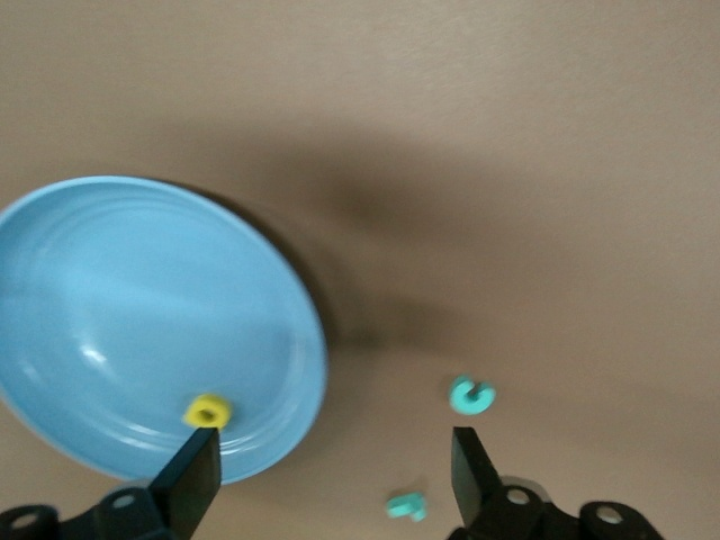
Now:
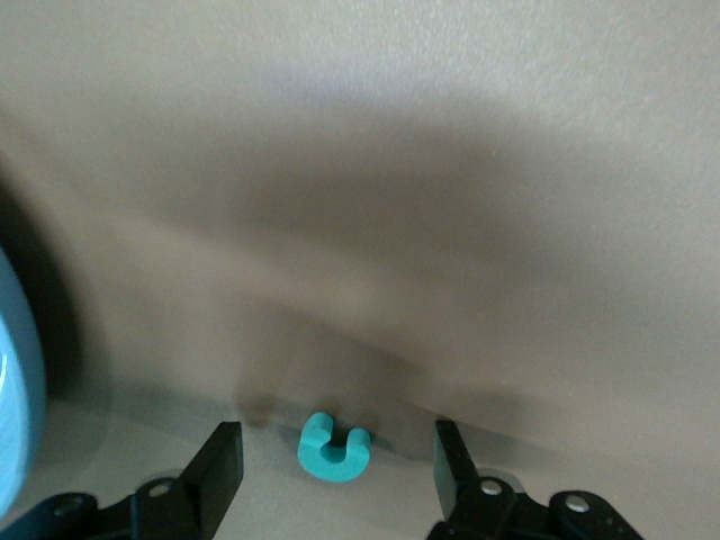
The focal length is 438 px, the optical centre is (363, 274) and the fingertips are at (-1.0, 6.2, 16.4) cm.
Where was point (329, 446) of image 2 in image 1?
[470, 392]
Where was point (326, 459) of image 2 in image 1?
[468, 401]
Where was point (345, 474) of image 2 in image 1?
[481, 407]
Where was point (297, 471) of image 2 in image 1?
[444, 415]
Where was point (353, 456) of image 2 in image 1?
[486, 395]
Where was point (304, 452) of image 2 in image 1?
[453, 399]
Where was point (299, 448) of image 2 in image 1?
[450, 396]
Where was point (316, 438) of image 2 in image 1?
[462, 388]
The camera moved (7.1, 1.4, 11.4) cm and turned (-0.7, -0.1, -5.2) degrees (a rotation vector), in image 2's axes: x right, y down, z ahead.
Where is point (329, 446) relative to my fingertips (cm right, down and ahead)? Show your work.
In image 1: (470, 392)
Lens distortion: small
Without the rotation = (470, 392) rotated by (0.7, 0.1, 5.2) degrees = (460, 396)
Disparity in x = 460 - 329 = 131 px
Pixels from centre = 460 - 363 = 97 px
Depth = (focal length * move right - pixels from centre * move ahead) / disparity = (438 * 7.1 - 97 * 11.4) / 131 = (3109.8 - 1105.8) / 131 = 2004 / 131 = 15.3 cm
Right of the camera = (x - centre x) * depth / focal length = (329 - 363) * 15.3 / 438 = -1.2 cm
Down from the camera = (y - centre y) * depth / focal length = (446 - 274) * 15.3 / 438 = 6.0 cm
From the fingertips = (right, down, depth) - fingertips = (-1.2, 6.0, 15.3) - (-1.0, 6.2, 16.4) = (-0.2, -0.2, -1.1) cm
Between the fingers? yes
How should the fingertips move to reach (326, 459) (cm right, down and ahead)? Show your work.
In image 1: (468, 401)
Lens distortion: small
Without the rotation = (468, 401) rotated by (0.7, 0.1, 5.2) degrees = (457, 404)
Disparity in x = 457 - 326 = 131 px
Pixels from centre = 457 - 363 = 94 px
Depth = (focal length * move right - pixels from centre * move ahead) / disparity = (438 * 7.1 - 94 * 11.4) / 131 = (3109.8 - 1071.6) / 131 = 2038.2 / 131 = 15.6 cm
Right of the camera = (x - centre x) * depth / focal length = (326 - 363) * 15.6 / 438 = -1.3 cm
Down from the camera = (y - centre y) * depth / focal length = (459 - 274) * 15.6 / 438 = 6.6 cm
From the fingertips = (right, down, depth) - fingertips = (-1.3, 6.6, 15.6) - (-1.0, 6.2, 16.4) = (-0.3, 0.4, -0.8) cm
Between the fingers? yes
